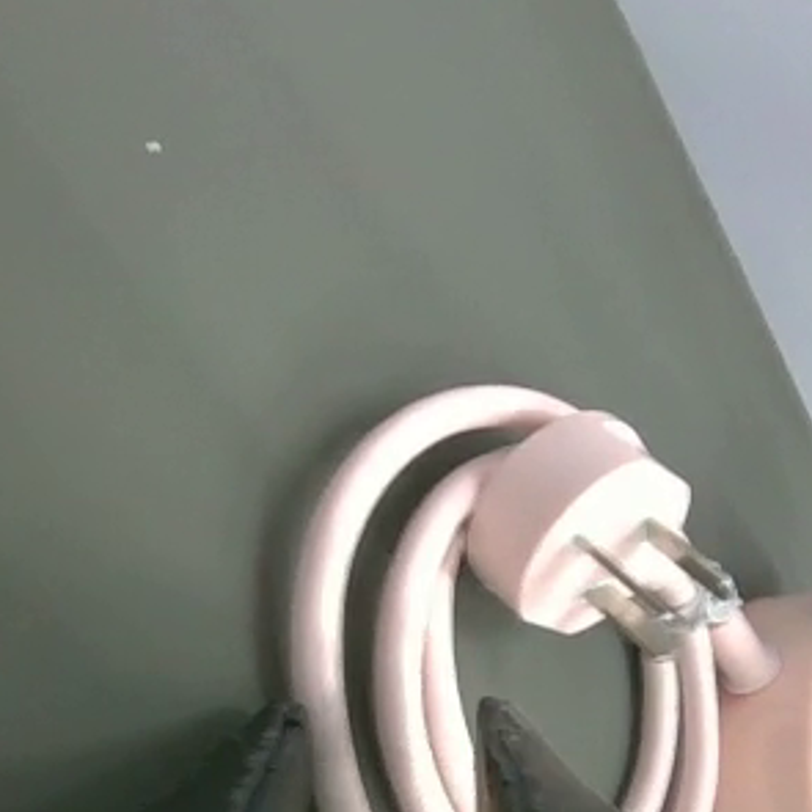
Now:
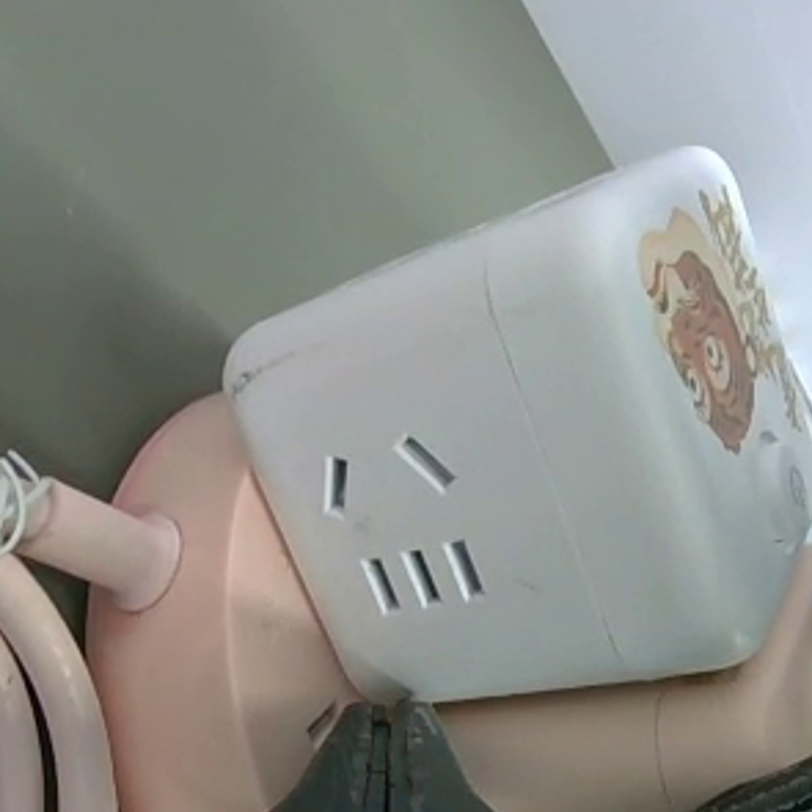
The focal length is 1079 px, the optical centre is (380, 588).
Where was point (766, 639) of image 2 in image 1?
moved
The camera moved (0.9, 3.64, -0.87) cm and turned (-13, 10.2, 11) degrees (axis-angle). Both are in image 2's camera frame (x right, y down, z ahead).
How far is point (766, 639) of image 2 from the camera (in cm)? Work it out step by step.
In image 1: it moved, so can't triangulate
Depth ≈ 13.2 cm
